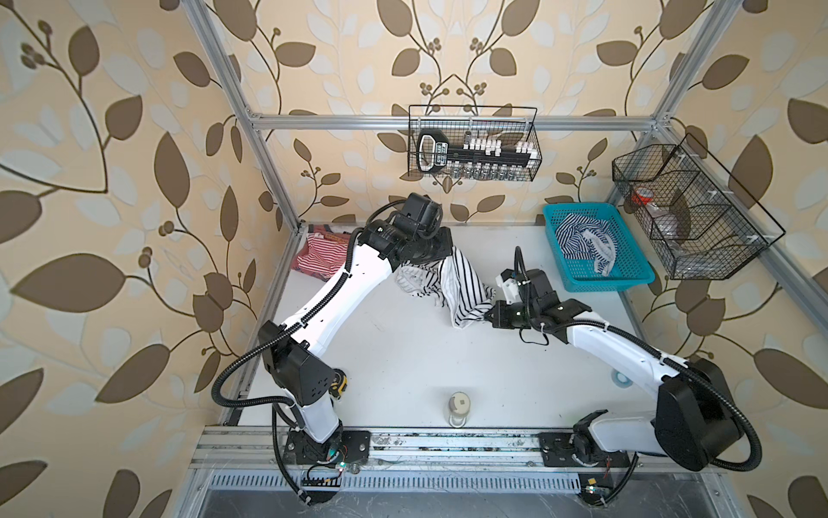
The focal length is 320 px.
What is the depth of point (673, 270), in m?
0.673
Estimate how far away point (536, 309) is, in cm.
66.2
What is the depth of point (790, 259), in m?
0.593
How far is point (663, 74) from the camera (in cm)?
84.7
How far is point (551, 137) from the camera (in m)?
0.992
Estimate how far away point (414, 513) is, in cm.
68.4
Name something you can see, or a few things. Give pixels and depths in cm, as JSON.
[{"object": "teal plastic basket", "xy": [597, 249], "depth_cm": 109.4}, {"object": "small white jar", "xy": [459, 403], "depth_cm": 72.2}, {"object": "aluminium front rail", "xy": [400, 461], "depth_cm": 74.1}, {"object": "navy striped tank top", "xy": [579, 237], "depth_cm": 113.8}, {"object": "black tool set in basket", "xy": [470, 156], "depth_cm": 85.1}]
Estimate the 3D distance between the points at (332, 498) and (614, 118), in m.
1.223
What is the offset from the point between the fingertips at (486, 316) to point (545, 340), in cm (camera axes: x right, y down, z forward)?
10.4, 2.4, -15.1
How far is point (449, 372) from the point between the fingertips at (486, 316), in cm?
19.6
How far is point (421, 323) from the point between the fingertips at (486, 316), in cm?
21.2
